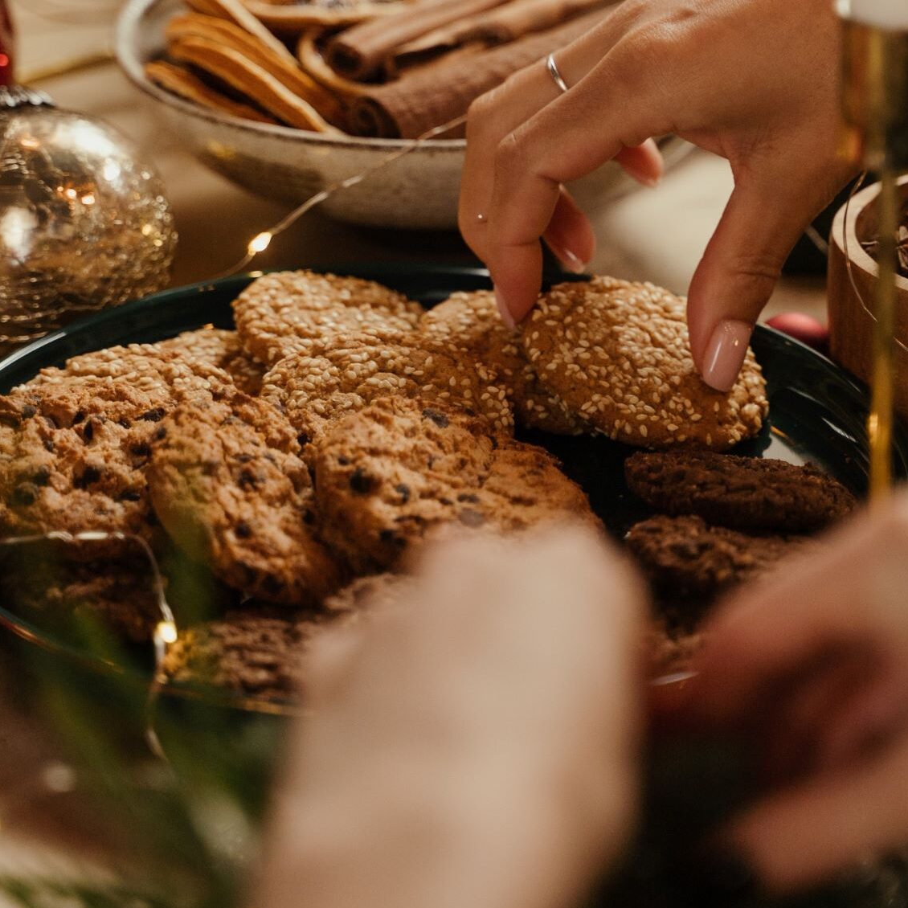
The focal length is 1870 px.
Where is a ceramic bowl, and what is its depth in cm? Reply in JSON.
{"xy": [350, 157], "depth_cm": 62.8}
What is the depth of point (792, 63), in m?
0.51
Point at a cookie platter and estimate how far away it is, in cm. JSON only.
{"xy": [351, 467], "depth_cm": 48.6}
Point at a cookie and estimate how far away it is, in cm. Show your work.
Pixel: (429, 481)
Endpoints: (316, 481), (585, 495)
Span in the image = √((585 − 316)² + (495 − 481)²) = 269 px
Actual span ≈ 7.1 cm
Depth = focal length × actual span ÷ span in the image = 1870 × 7.1 ÷ 269 = 49.4 cm
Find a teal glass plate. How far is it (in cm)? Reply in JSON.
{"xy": [597, 467], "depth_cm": 54.1}
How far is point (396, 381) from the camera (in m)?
0.55
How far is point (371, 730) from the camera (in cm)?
34.6
